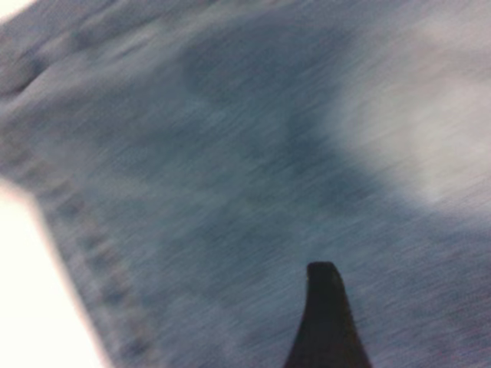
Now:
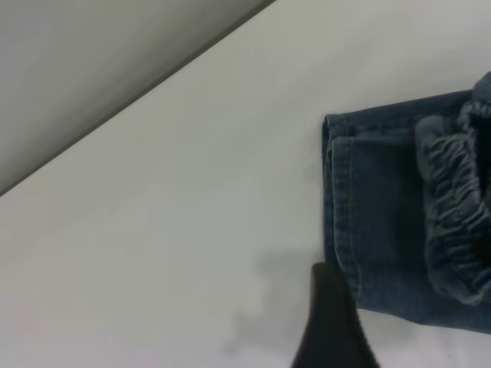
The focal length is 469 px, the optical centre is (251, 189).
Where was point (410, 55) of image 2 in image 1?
out of view
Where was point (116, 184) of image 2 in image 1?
out of view
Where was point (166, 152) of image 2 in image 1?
out of view
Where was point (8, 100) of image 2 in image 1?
out of view
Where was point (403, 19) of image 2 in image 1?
out of view
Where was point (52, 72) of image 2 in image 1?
out of view
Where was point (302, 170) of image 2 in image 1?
out of view
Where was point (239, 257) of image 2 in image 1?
out of view
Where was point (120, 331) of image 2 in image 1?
out of view
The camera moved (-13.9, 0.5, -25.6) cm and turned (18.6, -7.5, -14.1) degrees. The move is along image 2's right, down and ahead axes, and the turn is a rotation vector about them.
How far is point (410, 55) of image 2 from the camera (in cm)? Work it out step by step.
In image 1: out of view, so can't triangulate
Depth ≈ 47.7 cm
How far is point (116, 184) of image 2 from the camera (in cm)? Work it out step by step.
In image 1: out of view, so can't triangulate
Depth ≈ 51.2 cm
